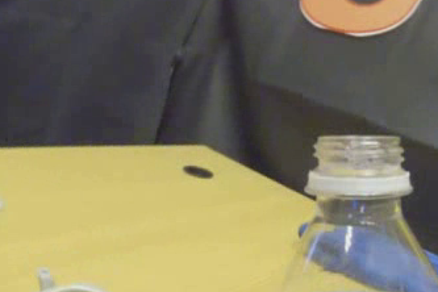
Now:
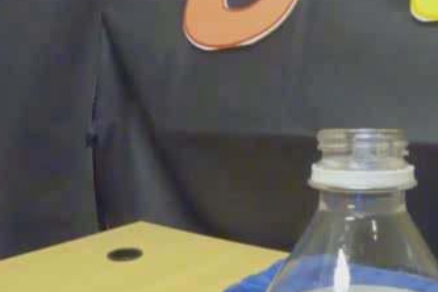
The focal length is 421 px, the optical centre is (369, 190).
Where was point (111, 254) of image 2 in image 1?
[185, 168]
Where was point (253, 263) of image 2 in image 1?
[302, 211]
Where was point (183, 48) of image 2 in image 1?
[294, 16]
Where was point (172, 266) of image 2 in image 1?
[238, 193]
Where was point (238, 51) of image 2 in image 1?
[343, 38]
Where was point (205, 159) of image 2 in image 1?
[283, 117]
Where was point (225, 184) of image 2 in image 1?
[294, 142]
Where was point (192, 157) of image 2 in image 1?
[271, 111]
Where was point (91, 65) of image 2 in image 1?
out of view
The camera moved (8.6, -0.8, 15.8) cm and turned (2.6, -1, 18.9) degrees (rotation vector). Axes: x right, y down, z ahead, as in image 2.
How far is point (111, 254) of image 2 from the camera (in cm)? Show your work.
Same point in image 1: (185, 168)
Lens distortion: too large to triangulate
Estimated depth ≈ 56.5 cm
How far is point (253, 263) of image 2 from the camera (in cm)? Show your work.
Same point in image 1: (302, 211)
Lens distortion: too large to triangulate
Estimated depth ≈ 56.5 cm
